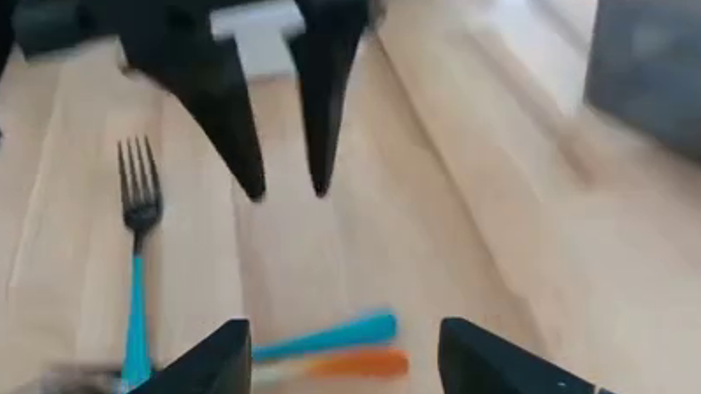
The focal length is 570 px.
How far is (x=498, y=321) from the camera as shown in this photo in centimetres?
28.5

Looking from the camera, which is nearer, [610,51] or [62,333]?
[62,333]

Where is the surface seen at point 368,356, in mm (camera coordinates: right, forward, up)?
(8, 272, -77)

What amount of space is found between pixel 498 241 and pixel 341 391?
125mm

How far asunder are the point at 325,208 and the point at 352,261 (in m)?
0.046

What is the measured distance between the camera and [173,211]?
35.3cm

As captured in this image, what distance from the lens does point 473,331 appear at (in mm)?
100

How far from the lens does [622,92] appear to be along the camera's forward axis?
1.256ft

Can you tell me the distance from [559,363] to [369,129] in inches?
7.97

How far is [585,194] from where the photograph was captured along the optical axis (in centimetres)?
34.7

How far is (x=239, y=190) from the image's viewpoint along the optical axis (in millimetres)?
364

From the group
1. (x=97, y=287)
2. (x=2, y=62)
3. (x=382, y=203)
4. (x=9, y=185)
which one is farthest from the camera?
(x=2, y=62)

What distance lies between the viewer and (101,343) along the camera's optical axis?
0.923 ft

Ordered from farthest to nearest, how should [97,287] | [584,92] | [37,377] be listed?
[584,92], [97,287], [37,377]

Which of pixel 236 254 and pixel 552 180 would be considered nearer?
pixel 236 254

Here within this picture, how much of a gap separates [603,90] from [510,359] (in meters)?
0.351

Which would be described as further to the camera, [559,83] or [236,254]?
[559,83]

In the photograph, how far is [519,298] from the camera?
11.61 inches

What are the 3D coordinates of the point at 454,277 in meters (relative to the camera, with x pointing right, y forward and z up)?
(0.054, 0.306, -0.043)

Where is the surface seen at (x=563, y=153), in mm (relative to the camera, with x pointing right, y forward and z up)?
(133, 375, 26)

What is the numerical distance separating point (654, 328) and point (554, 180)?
4.27 inches

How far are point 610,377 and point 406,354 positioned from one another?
91 mm

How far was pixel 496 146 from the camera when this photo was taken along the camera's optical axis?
38.4 centimetres
